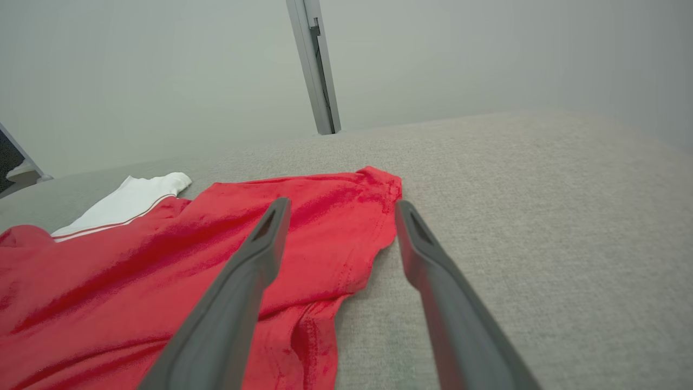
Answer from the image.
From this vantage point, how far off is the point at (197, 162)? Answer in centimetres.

38.3 cm

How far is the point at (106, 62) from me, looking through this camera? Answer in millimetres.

615 mm

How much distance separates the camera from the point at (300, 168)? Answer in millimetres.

306 mm

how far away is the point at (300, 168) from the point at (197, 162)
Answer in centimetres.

18.3 cm

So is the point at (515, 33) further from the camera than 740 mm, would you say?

No

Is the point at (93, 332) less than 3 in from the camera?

No

